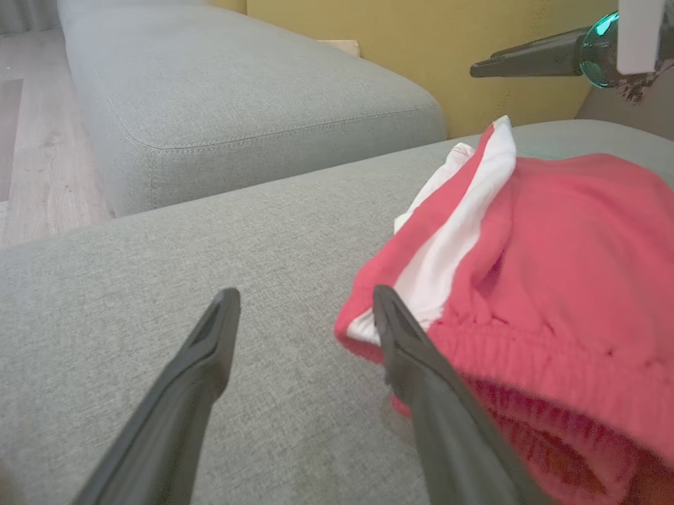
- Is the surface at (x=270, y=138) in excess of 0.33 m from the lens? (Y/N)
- Y
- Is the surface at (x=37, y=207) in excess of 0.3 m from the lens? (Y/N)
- Y
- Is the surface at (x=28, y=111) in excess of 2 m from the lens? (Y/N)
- N
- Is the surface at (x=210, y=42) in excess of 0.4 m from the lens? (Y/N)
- Y
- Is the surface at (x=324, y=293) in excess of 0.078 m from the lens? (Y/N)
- Y
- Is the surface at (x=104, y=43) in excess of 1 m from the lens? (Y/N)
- N
